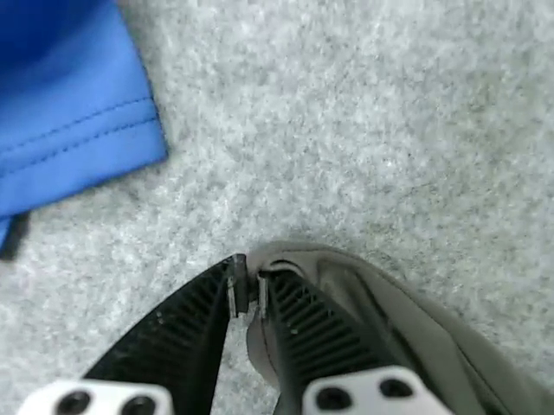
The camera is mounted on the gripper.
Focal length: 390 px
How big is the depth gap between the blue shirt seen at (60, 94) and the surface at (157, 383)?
4.7 centimetres
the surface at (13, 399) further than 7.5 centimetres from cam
yes
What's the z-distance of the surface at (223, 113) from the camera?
13.2 centimetres
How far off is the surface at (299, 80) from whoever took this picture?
13.1 centimetres
